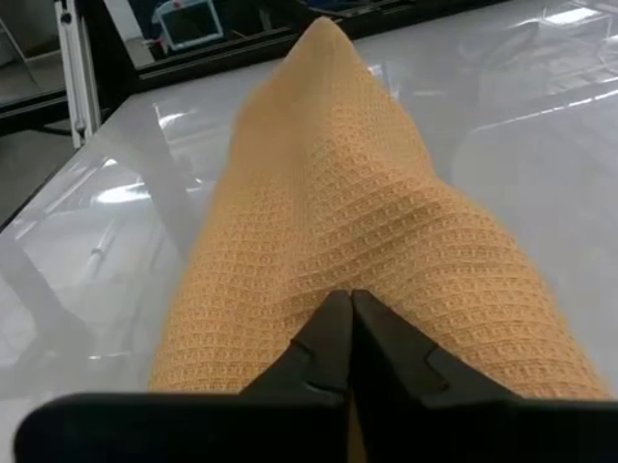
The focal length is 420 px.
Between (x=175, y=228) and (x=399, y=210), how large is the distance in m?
0.14

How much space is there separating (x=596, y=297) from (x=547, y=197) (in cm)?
5.4

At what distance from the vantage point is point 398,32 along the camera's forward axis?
414mm

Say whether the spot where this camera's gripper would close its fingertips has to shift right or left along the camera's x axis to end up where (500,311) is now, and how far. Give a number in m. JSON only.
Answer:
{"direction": "right", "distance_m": 0.029}

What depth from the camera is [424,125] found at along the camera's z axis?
0.798ft

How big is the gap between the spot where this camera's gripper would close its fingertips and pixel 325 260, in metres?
0.01

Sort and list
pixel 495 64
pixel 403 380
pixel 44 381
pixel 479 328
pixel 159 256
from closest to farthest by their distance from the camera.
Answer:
pixel 403 380, pixel 479 328, pixel 44 381, pixel 159 256, pixel 495 64

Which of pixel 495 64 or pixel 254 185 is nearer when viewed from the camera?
pixel 254 185

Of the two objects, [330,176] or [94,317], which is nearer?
[330,176]

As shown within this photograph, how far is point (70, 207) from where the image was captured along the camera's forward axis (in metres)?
0.27

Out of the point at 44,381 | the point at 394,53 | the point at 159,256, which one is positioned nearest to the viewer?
the point at 44,381

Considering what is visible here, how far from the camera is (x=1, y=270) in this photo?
0.22 metres

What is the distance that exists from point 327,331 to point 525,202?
12.8 centimetres

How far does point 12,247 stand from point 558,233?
279 millimetres

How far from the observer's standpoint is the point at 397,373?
65 millimetres

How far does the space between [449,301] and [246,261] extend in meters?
0.06

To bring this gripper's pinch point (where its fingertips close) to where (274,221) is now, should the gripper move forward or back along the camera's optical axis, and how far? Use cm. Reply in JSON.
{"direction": "forward", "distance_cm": 2.7}

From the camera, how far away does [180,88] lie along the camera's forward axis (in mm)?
438

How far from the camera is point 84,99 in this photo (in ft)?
1.33

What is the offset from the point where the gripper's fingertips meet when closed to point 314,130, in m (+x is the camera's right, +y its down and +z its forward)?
(-0.010, -0.054, 0.035)

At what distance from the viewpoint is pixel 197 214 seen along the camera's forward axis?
22.3cm

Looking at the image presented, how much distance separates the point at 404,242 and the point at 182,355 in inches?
2.60

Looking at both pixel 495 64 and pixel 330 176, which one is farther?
pixel 495 64

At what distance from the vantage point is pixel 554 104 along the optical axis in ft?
0.74

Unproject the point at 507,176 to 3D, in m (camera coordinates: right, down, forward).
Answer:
(0.089, -0.024, 0.184)

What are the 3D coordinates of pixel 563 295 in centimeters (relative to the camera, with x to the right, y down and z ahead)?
(8.0, 2.0, 13.0)

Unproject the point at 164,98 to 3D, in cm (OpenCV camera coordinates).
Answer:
(-14.7, -13.5, 42.3)
